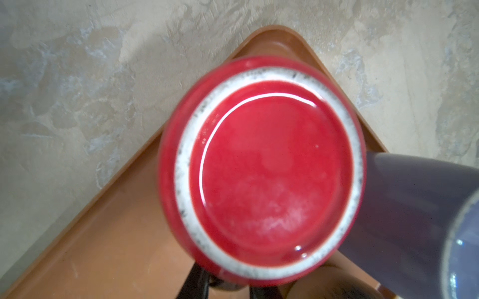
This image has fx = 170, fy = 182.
Rotate the picture 90 degrees clockwise: which edge, top or bottom, is the orange tray at (117, 254) now closer to?
top
If the photo were mistakenly rotated 180 degrees and then flipped top-to-bottom, which side of centre would the orange tray at (117, 254) be on, left or right?
right
